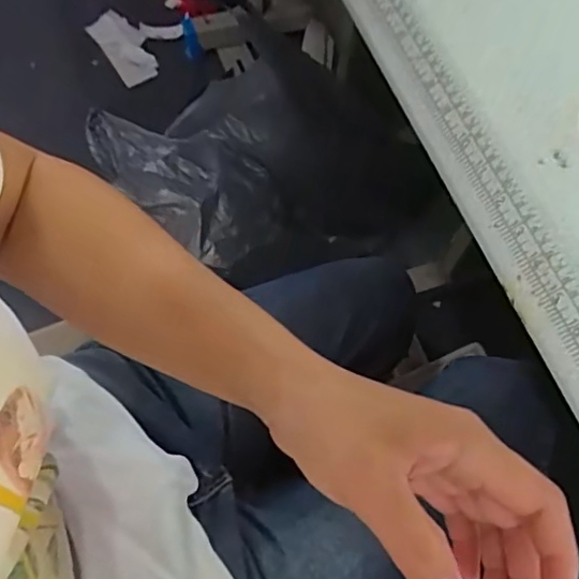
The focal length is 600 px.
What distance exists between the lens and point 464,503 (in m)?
0.27

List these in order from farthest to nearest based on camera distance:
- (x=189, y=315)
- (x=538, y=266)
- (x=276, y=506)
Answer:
(x=276, y=506)
(x=538, y=266)
(x=189, y=315)

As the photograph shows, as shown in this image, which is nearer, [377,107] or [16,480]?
[16,480]

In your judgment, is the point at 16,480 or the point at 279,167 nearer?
the point at 16,480

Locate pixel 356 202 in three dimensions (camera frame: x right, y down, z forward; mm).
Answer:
(120, -152, 1080)

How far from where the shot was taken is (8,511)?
184 mm

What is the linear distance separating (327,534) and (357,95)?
68.8 cm

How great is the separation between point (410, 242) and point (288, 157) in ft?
0.86

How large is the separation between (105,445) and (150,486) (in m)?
0.04

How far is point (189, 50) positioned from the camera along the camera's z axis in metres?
1.49

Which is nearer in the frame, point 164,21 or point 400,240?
point 400,240

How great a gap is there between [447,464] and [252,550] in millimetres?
258

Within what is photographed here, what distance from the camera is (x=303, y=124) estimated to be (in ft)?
3.32

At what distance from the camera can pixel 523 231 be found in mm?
393

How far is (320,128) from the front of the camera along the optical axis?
100.3 cm

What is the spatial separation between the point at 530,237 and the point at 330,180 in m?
0.70

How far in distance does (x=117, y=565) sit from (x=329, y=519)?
0.554ft

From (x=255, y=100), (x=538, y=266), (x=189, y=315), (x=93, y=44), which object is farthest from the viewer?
(x=93, y=44)

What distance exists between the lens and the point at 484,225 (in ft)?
1.35

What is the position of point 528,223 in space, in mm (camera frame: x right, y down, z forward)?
(156, -42, 392)

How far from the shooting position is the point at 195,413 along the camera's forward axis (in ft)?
1.79

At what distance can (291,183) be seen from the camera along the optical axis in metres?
1.10

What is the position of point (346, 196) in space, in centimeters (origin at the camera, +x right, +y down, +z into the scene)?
(10.3, -16.1, 107.9)
